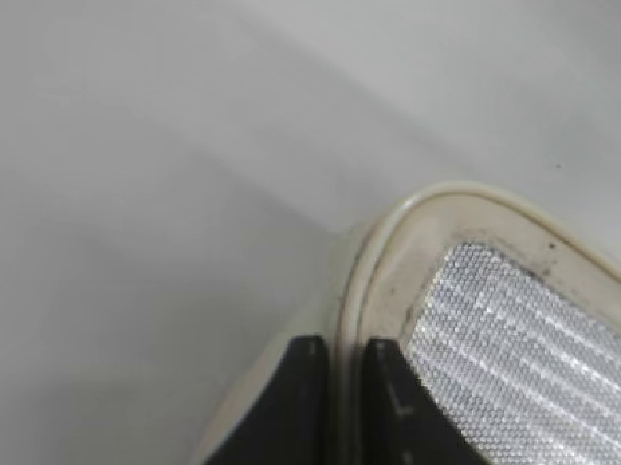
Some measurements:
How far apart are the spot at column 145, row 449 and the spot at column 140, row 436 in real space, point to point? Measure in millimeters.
5
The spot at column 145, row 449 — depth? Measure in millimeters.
236
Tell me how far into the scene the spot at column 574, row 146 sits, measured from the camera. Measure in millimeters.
337
